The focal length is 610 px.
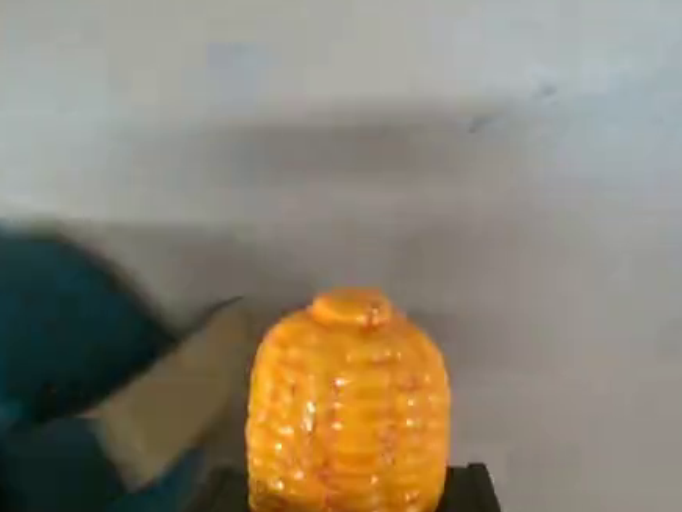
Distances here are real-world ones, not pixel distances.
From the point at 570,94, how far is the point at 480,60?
43 mm

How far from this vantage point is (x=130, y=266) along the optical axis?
0.337 metres

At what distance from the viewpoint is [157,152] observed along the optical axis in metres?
0.318

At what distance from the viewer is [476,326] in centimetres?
30.3

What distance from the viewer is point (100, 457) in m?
0.219

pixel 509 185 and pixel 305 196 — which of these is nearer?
pixel 509 185

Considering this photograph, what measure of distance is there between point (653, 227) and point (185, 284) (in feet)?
0.781

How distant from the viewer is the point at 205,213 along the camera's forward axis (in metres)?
0.320

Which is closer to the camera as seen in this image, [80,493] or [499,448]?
[80,493]

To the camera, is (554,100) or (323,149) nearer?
(554,100)

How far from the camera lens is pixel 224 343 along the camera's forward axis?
30.3 centimetres

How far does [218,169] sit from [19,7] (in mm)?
124

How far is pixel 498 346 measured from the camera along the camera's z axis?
0.993ft

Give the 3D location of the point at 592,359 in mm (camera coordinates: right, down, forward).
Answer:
(127, 52, 294)

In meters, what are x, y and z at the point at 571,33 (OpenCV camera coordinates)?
(0.101, -0.097, 0.264)

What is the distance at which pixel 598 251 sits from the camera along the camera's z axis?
11.08 inches

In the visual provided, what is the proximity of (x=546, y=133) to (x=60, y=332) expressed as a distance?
239 mm

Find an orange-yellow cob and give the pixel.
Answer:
[348, 464]
